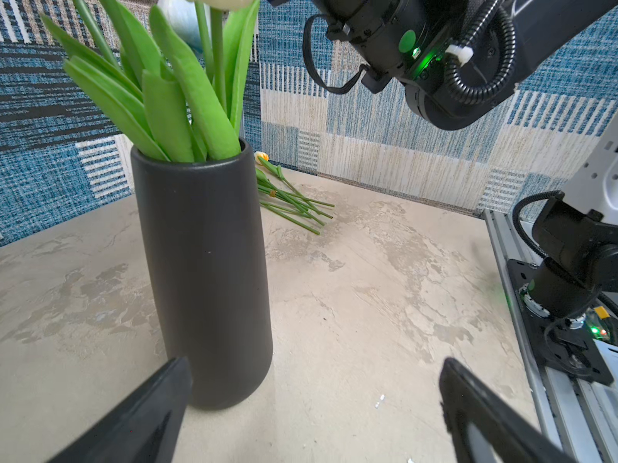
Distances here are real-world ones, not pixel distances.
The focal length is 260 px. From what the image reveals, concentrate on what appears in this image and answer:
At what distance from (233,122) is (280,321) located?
0.24 meters

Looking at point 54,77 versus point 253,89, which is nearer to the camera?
point 54,77

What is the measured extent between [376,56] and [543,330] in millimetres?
366

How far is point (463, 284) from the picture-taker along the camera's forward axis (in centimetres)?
40.5

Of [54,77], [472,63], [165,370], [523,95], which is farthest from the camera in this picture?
[523,95]

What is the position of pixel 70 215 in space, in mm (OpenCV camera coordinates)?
(-455, -30, 501)

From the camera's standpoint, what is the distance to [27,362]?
0.26 metres

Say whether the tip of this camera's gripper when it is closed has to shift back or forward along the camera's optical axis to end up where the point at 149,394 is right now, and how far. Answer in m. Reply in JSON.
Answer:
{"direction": "back", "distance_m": 0.022}

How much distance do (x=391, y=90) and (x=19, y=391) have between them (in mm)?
732

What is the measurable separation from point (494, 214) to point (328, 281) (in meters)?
0.47

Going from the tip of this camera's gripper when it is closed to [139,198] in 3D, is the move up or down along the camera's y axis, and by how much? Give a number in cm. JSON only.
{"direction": "up", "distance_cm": 6.6}

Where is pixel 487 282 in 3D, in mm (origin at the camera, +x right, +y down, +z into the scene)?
(284, 76, 411)

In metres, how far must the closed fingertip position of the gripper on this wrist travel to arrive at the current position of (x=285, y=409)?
0.19

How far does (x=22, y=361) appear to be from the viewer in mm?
265

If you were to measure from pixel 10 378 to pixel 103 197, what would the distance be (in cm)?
38.4

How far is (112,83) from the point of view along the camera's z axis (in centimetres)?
12.6

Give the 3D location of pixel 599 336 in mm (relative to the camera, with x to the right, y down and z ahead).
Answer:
(387, 130, 346)

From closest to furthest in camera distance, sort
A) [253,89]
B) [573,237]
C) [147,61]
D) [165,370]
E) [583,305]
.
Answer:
1. [165,370]
2. [147,61]
3. [573,237]
4. [583,305]
5. [253,89]

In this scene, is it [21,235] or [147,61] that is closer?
[147,61]

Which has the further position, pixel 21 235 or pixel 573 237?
pixel 21 235

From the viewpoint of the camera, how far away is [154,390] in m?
0.08

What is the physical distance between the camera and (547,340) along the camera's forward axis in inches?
12.56

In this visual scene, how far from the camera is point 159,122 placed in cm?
12.6

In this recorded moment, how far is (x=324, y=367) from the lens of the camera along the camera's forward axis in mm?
281

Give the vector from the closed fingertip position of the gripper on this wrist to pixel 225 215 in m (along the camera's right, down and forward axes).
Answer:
(-0.050, -0.057, 0.060)

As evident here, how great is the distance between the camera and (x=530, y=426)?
0.07 meters

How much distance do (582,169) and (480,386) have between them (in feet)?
1.10
